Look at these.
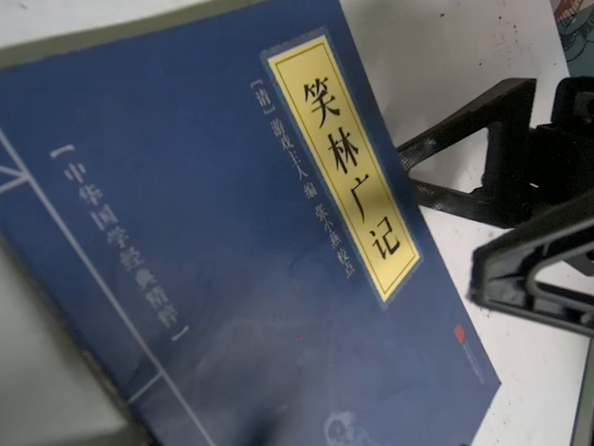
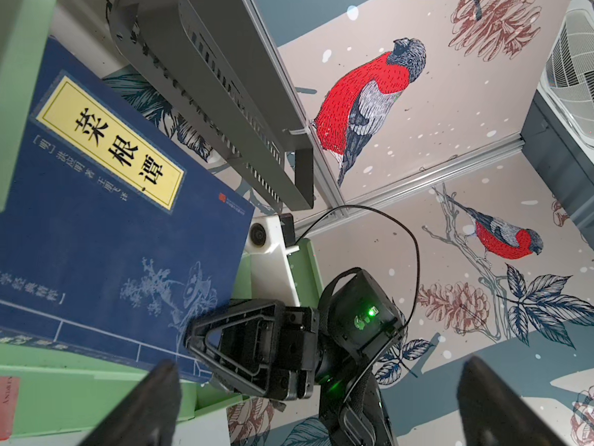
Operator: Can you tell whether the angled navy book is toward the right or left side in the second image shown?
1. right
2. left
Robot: 2
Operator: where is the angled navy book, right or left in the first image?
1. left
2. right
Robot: 1
